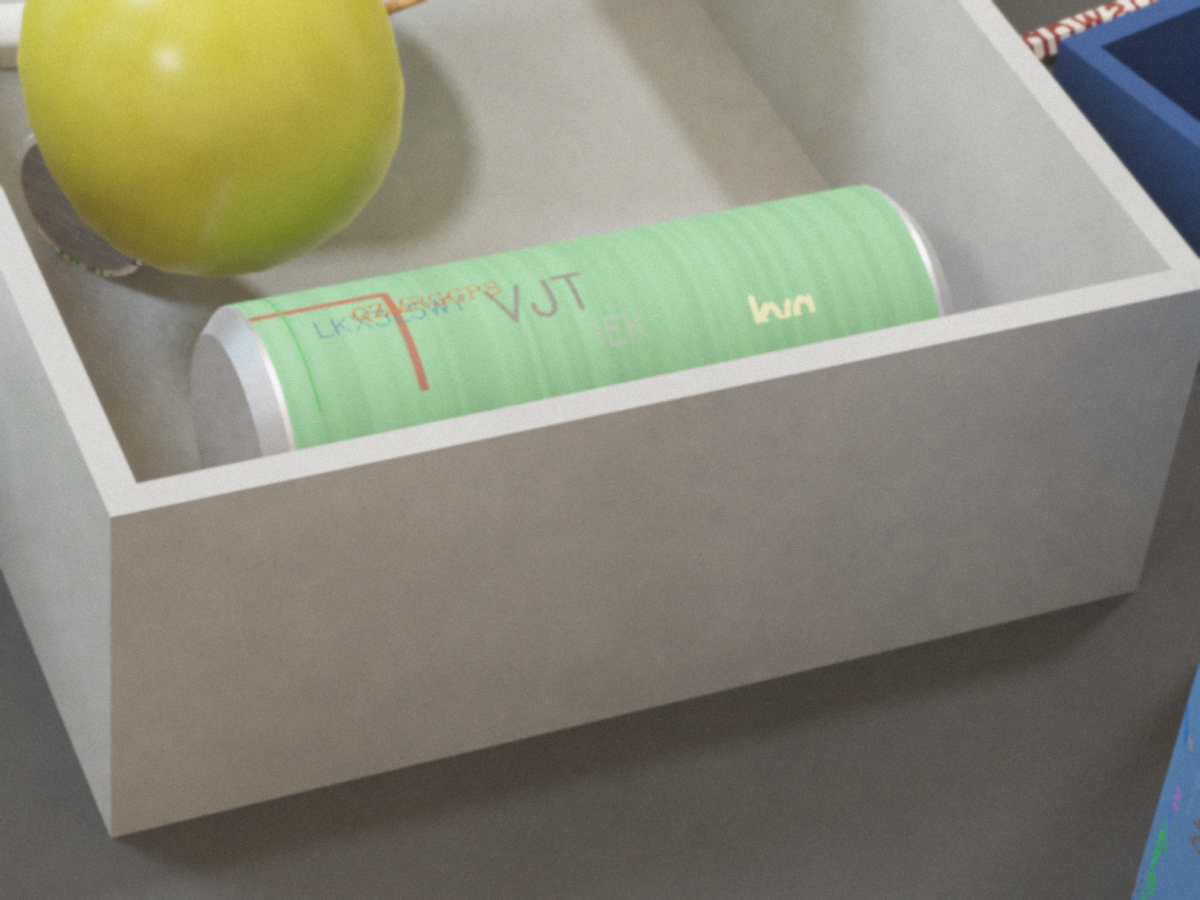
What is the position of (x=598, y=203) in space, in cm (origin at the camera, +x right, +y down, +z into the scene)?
(0.0, -5.1, 74.1)

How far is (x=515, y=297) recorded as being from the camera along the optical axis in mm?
634

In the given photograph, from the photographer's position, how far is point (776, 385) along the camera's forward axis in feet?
1.96

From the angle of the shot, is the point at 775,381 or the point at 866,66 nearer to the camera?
the point at 775,381

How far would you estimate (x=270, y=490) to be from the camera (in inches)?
22.29

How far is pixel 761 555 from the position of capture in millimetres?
624

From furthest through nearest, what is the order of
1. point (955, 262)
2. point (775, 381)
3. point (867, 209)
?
1. point (955, 262)
2. point (867, 209)
3. point (775, 381)

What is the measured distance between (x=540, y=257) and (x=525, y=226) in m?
0.09

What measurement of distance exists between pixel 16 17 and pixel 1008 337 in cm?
25.3

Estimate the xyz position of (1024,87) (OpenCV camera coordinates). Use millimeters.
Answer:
(79, -67, 664)

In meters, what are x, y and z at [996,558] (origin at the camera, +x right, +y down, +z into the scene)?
(0.072, 0.020, 0.651)

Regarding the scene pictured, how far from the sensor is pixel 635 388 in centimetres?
59.0

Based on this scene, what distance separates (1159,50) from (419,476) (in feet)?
0.81

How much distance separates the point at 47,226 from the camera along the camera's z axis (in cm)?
70.9

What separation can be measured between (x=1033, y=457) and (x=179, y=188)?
0.520 feet

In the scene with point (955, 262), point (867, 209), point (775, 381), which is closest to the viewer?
point (775, 381)

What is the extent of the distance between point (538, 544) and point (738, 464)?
0.121 feet

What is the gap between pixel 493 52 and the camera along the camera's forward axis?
777 millimetres

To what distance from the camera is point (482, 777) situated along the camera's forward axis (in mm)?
624

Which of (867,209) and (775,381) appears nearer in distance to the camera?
(775,381)

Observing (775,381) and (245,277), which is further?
(245,277)

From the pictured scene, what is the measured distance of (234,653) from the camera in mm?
588

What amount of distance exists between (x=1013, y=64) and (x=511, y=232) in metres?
0.12
